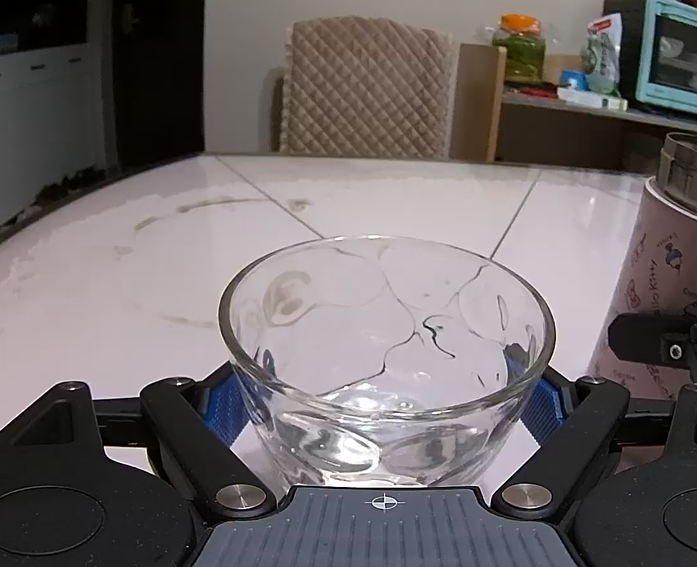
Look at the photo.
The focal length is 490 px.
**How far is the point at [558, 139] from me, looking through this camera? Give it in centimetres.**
Looks like 130.2 centimetres.

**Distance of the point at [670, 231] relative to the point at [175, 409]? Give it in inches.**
6.5 inches or so.

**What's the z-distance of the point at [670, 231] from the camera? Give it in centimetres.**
About 14.8 centimetres.

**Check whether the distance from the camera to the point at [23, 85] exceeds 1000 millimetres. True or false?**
true

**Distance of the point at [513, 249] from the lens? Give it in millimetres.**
376 millimetres, roughly.

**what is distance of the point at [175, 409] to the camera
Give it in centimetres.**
Looks like 9.1 centimetres.

